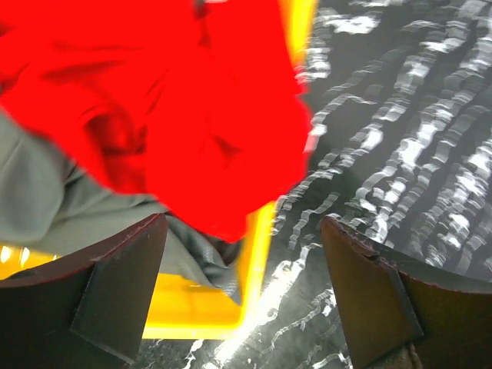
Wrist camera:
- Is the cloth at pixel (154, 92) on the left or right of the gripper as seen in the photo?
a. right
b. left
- b
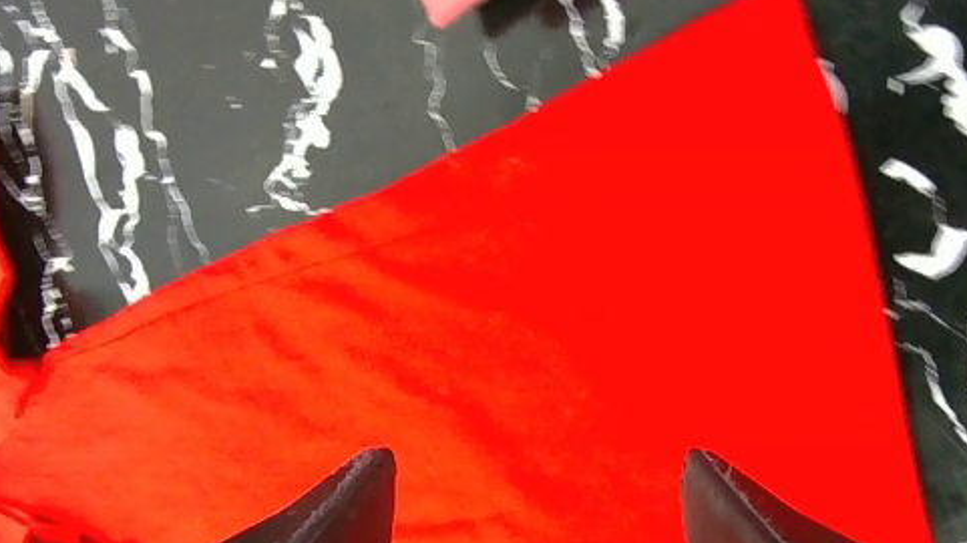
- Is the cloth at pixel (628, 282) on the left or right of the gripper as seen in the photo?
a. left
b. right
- b
